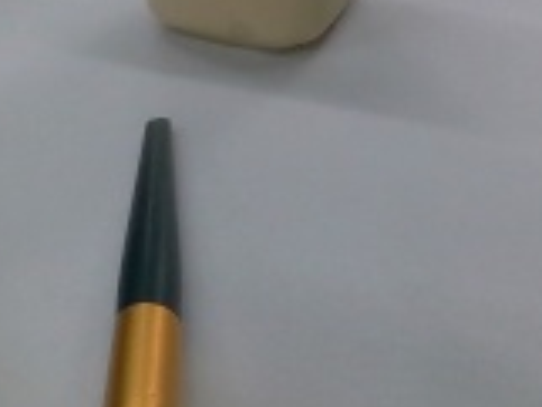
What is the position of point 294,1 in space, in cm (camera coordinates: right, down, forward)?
(0.9, -7.8, 28.2)

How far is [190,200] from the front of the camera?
235 millimetres

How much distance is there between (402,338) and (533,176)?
0.268 ft

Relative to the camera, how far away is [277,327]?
19.8 cm

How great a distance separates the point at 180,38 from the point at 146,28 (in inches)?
0.73

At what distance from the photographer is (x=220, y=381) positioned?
0.186 meters

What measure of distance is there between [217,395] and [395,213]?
3.29 inches

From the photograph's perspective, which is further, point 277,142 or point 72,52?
point 72,52

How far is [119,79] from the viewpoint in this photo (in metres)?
0.288

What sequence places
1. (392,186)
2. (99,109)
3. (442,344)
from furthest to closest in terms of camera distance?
(99,109) → (392,186) → (442,344)

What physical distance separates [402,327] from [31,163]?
5.29 inches

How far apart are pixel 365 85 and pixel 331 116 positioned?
25 millimetres

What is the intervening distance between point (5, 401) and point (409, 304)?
108 mm

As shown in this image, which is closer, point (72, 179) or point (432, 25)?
point (72, 179)

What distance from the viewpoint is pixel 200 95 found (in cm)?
28.0

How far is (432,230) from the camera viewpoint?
0.226m

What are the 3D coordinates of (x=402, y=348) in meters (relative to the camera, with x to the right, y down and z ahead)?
(0.032, 0.036, 0.195)

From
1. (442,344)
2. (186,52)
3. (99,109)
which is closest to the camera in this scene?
(442,344)

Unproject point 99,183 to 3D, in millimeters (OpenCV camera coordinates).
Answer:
(-58, -7, 240)

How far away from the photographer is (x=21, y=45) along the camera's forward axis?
308 millimetres

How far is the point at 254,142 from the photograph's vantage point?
257 mm

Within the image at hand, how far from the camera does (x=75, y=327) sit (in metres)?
0.196
